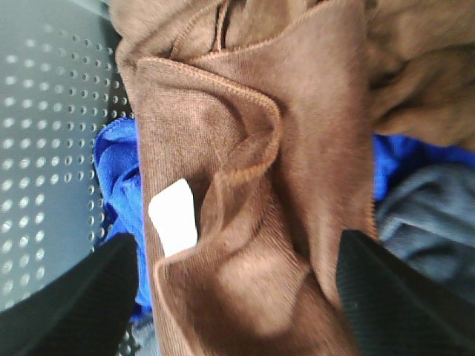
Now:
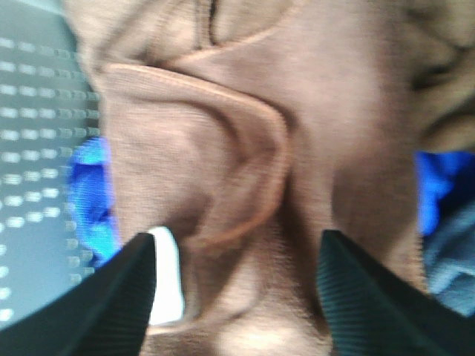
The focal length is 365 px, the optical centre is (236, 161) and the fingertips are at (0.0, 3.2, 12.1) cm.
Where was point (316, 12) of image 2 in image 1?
[305, 29]
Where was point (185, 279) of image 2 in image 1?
[197, 218]
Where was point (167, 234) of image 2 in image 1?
[186, 185]
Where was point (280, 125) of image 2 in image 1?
[274, 111]
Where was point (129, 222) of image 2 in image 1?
[151, 179]
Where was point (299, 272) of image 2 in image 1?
[283, 218]
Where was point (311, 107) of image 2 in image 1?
[297, 99]
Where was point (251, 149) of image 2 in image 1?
[250, 128]
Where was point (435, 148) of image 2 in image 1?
[386, 131]
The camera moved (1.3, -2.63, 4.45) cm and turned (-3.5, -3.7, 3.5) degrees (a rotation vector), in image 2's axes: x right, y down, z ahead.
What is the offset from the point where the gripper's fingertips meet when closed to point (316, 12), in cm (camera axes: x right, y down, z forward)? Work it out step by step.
In image 1: (305, 29)
Lens distortion: small
Without the rotation = (305, 29) rotated by (3.5, 3.7, -3.5) degrees = (323, -4)
Parallax in y = -4 − 12 = -16 px
Pixels from centre = -4 − 161 = -165 px
Depth = (focal length × move down − pixels from centre × move ahead) / parallax = (365 × (-2.63) − (-165) × 4.45) / (-16) = (-959.95 − (-734.25)) / (-16) = -225.7 / (-16) = 14.1 cm
Right of the camera = (x − centre x) × depth / focal length = (316 − 236) × 14.1 / 365 = 3.1 cm
Down from the camera = (y − centre y) × depth / focal length = (12 − 161) × 14.1 / 365 = -5.8 cm
Offset = (right, down, depth) − fingertips = (3.1, -5.8, 14.1) − (0.0, 3.2, 12.1) = (3.1, -9.0, 2.0) cm
Between the fingers? no
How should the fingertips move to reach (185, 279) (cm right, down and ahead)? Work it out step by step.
In image 1: (197, 218)
Lens distortion: small
Without the rotation = (197, 218) rotated by (3.5, 3.7, -3.5) degrees = (224, 197)
Parallax in y = 197 − 279 = -82 px
Pixels from centre = 197 − 161 = 36 px
Depth = (focal length × move down − pixels from centre × move ahead) / parallax = (365 × (-2.63) − 36 × 4.45) / (-82) = (-959.95 − 160.2) / (-82) = -1120.15 / (-82) = 13.7 cm
Right of the camera = (x − centre x) × depth / focal length = (185 − 236) × 13.7 / 365 = -1.9 cm
Down from the camera = (y − centre y) × depth / focal length = (279 − 161) × 13.7 / 365 = 4.4 cm
Offset = (right, down, depth) − fingertips = (-1.9, 4.4, 13.7) − (0.0, 3.2, 12.1) = (-1.9, 1.2, 1.6) cm
Between the fingers? maybe
